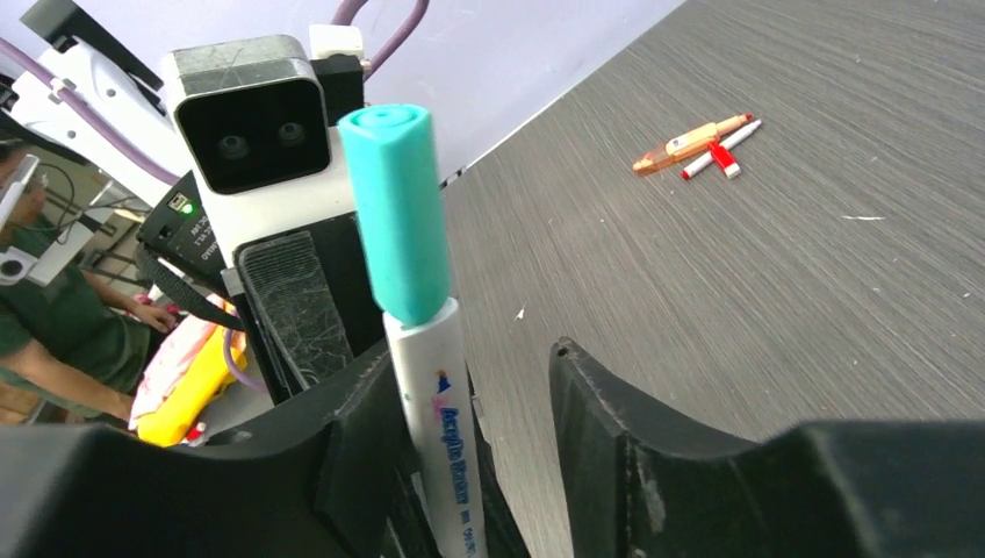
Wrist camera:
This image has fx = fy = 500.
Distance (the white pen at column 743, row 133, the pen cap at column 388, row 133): 48.1 centimeters
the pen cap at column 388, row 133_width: 1.2 centimeters
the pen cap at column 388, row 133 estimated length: 3.3 centimeters
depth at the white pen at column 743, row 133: 45.6 centimeters
